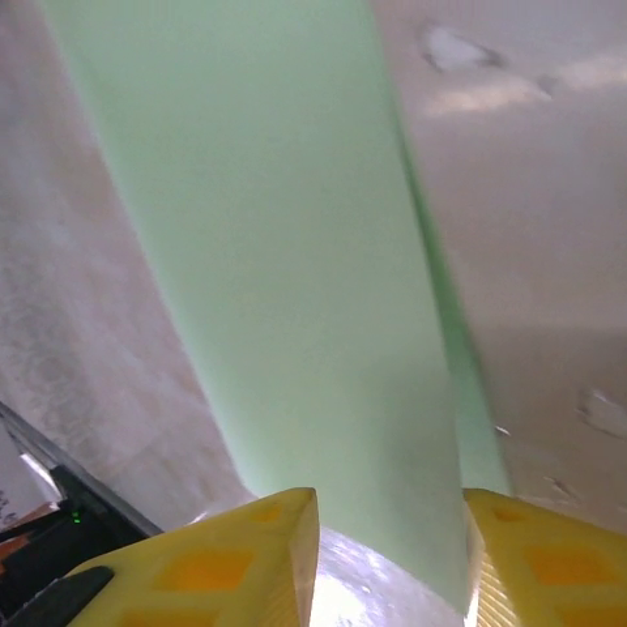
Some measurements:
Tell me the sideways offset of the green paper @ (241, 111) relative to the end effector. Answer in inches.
My estimate is 1.1in left.
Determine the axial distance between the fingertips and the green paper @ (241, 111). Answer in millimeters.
37mm forward.
